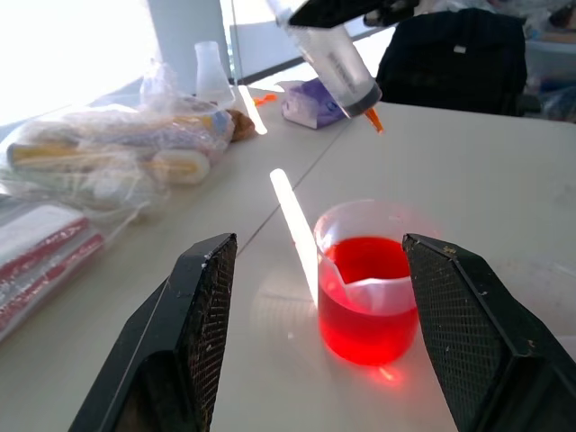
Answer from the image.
the depth at pixel x=333, y=152? Roughly 23.4 in
Tell which is farther away: pixel x=487, y=14 or pixel x=364, y=104. Pixel x=487, y=14
Tell me whether pixel x=92, y=135 is closer to the camera than pixel x=275, y=349. Reply YES or NO. NO
Of the two, pixel x=137, y=139 and pixel x=184, y=315, which is closest to the camera? Pixel x=184, y=315
